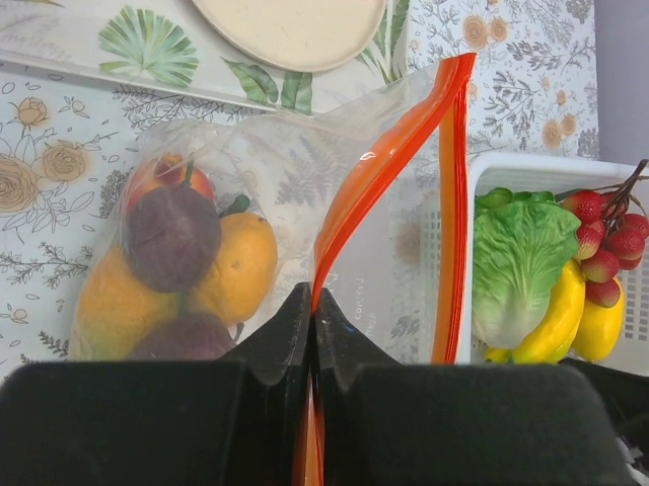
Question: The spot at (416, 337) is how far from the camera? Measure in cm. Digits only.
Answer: 44.8

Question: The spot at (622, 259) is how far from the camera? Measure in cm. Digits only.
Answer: 45.2

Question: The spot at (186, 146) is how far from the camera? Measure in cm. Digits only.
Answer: 31.6

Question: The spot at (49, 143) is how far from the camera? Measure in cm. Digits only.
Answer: 28.7

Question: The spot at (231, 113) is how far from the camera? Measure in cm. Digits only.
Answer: 34.4

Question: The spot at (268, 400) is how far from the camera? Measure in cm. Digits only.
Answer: 4.4

